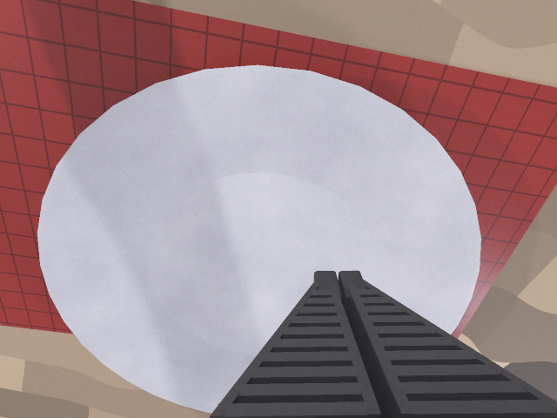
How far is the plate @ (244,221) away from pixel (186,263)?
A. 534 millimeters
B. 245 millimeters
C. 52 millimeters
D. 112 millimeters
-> C
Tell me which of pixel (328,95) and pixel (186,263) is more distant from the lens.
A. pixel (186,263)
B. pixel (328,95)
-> A
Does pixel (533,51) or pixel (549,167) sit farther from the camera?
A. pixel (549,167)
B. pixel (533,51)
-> A
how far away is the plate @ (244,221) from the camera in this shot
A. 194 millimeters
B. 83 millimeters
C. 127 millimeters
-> A
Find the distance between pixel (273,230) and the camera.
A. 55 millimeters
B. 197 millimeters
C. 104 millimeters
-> B
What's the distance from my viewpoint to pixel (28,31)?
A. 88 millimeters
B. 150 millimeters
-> B
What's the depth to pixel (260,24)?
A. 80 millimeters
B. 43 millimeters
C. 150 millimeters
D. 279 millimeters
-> C
